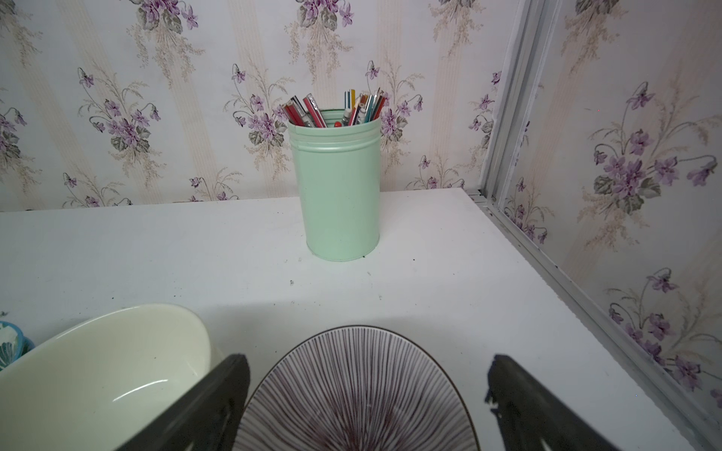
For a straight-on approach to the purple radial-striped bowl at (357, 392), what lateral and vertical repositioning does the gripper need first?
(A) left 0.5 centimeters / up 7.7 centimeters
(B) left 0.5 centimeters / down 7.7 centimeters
B
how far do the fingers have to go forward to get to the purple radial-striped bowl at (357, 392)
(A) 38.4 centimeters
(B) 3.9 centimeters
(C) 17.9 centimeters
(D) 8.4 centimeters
B
